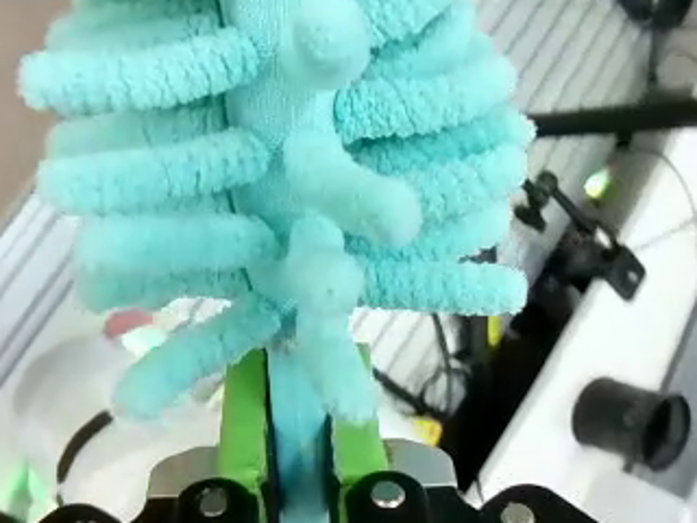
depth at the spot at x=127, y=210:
0.11 meters
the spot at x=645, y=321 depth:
0.85 meters
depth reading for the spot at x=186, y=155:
0.11 meters
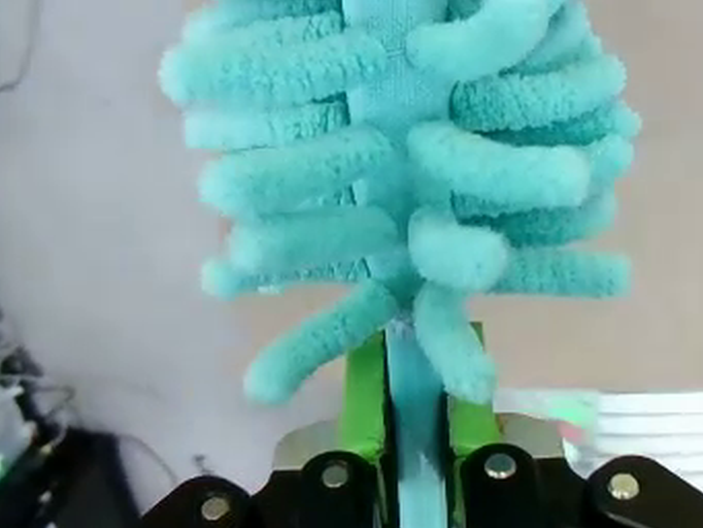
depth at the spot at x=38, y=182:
1.76 meters
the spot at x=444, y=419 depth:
0.13 meters
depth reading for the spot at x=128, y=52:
1.55 meters
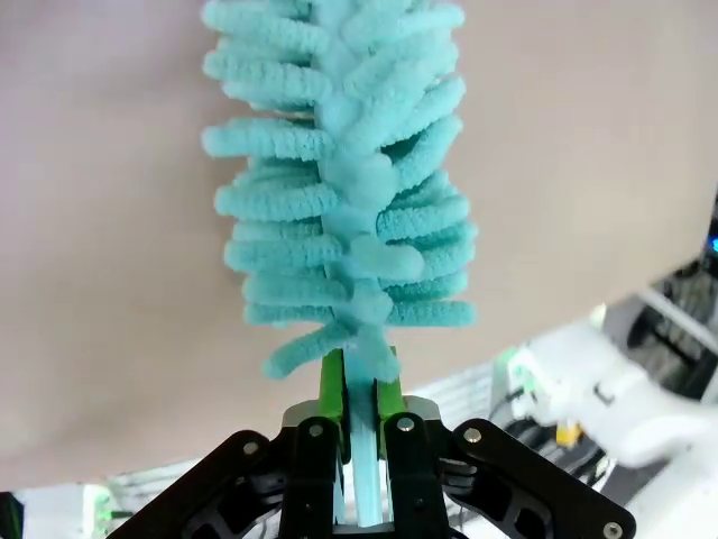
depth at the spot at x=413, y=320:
0.12 meters
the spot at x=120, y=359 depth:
0.24 meters
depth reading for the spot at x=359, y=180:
0.10 meters
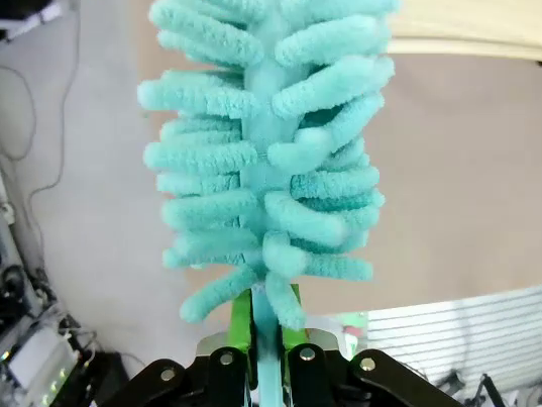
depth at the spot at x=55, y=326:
1.77 meters
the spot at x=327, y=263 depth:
0.12 meters
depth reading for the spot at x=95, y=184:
1.53 meters
